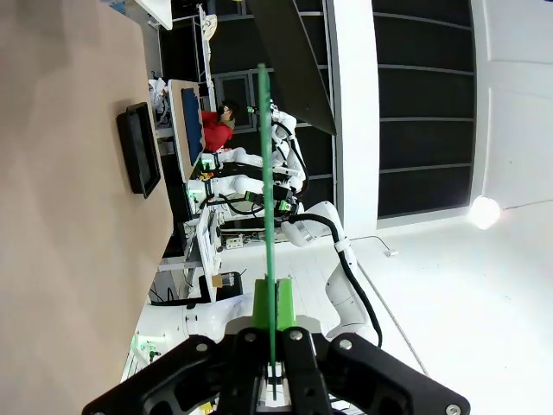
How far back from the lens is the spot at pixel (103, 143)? 47 centimetres
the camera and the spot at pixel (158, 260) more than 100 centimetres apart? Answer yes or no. no
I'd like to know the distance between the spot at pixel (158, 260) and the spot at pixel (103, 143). 33 centimetres
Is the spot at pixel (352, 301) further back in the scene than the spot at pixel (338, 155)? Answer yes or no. no
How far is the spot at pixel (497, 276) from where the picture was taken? 372 centimetres
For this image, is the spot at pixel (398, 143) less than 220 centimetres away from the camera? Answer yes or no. no
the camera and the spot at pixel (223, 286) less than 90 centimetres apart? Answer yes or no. no
